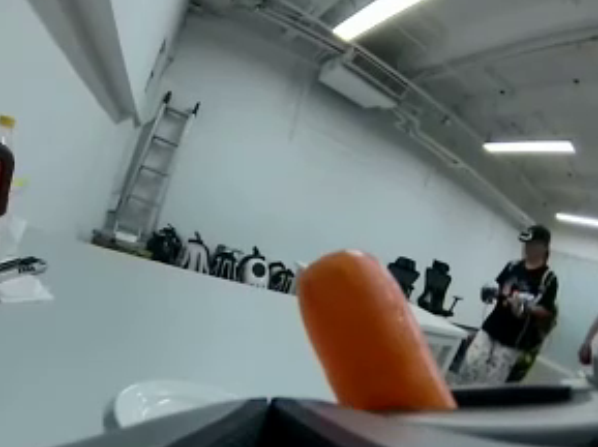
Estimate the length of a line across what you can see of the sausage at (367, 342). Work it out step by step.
Physical size ≈ 4.2 cm
Edges: (321, 365), (416, 319)
Size in the image = √((416 - 321)² + (365 - 319)²) = 106 px
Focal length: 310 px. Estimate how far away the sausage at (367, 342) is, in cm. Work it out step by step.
Distance from the camera = focal length · physical size / size in the image = 310 · 4.2 / 106 = 12.3 cm
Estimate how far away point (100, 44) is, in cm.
114.5
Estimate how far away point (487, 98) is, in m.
3.303
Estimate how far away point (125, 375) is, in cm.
32.3
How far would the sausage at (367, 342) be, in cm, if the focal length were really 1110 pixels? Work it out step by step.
Distance from the camera = focal length · physical size / size in the image = 1110 · 4.2 / 106 = 44.0 cm
